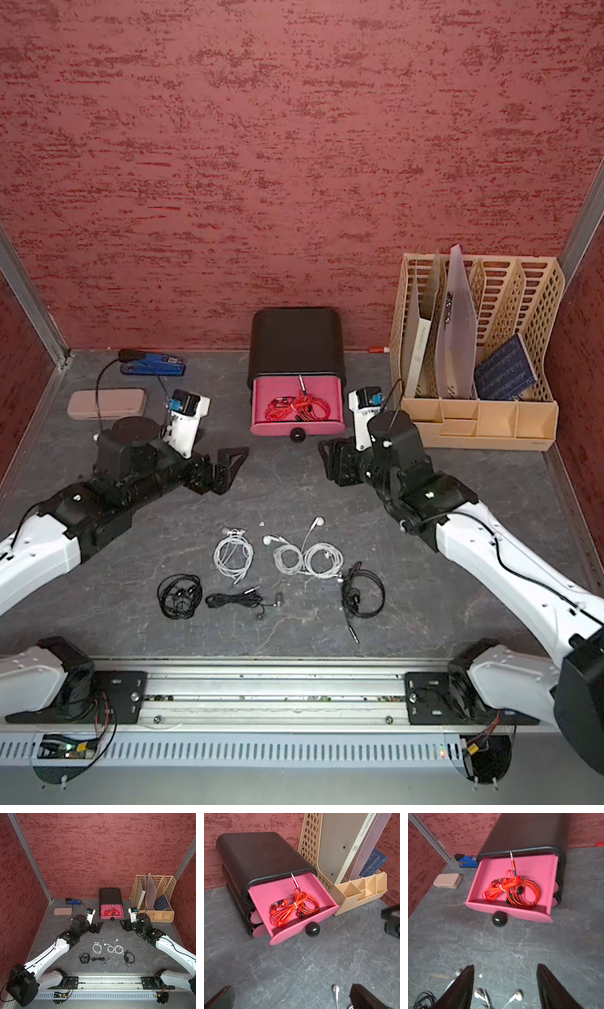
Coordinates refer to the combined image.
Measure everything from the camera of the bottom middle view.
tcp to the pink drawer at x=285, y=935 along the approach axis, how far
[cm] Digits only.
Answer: 13.1
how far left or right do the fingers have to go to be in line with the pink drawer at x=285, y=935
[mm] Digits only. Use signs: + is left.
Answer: 13
